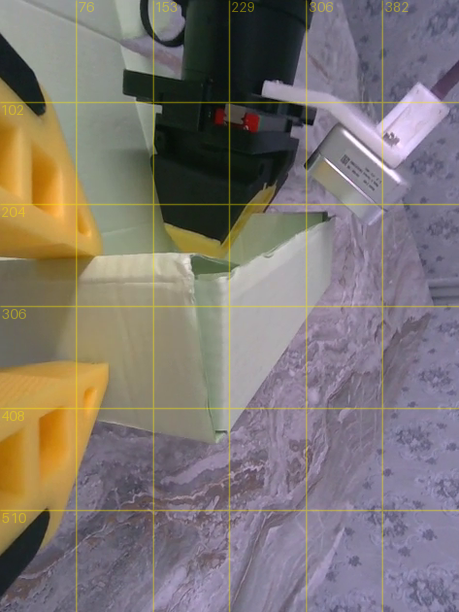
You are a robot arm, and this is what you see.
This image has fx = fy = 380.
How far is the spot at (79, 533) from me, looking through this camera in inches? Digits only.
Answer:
8.9
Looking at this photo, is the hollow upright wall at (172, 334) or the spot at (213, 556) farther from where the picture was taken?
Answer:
spot at (213, 556)
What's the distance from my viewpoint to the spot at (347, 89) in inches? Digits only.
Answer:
18.9
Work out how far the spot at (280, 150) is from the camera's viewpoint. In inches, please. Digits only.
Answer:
7.3
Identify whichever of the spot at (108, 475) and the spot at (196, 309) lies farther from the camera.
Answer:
spot at (108, 475)
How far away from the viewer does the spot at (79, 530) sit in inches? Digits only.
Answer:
8.9
